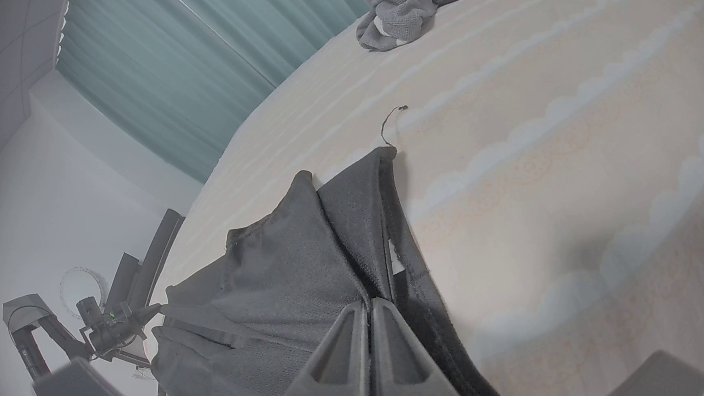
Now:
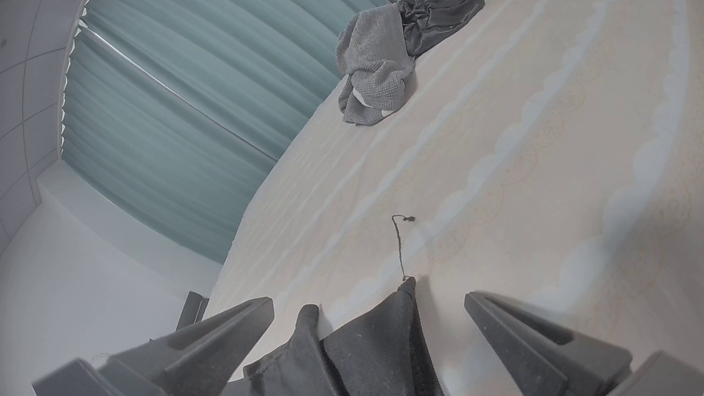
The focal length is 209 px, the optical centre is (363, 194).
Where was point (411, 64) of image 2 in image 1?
[433, 9]
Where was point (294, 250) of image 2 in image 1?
[291, 145]
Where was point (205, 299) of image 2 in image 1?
[182, 217]
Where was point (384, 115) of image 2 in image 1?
[398, 44]
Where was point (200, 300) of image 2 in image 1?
[177, 218]
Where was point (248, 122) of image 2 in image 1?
[255, 43]
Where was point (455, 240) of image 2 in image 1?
[436, 118]
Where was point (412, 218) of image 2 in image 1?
[406, 107]
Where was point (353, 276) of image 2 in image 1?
[347, 150]
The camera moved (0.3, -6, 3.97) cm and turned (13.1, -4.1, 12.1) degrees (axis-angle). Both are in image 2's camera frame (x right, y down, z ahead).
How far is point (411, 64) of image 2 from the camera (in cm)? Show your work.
Match in image 1: (433, 9)
Lens distortion: too large to triangulate
Depth by eye: about 30.0 cm
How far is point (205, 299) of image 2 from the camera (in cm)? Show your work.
Match in image 1: (182, 217)
Lens distortion: too large to triangulate
Depth by eye: about 176.6 cm
